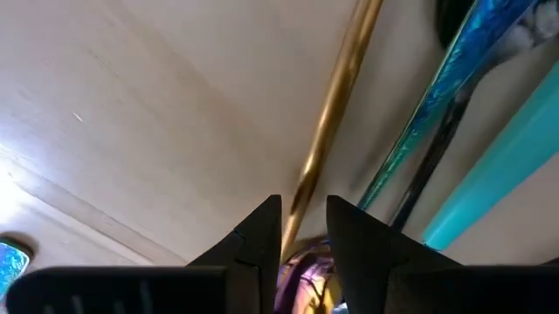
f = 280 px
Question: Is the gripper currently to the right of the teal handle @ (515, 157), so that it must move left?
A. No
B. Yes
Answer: A

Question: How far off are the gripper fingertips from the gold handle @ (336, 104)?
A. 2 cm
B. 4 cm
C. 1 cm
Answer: B

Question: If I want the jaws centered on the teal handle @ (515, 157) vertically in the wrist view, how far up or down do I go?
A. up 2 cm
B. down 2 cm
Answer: A

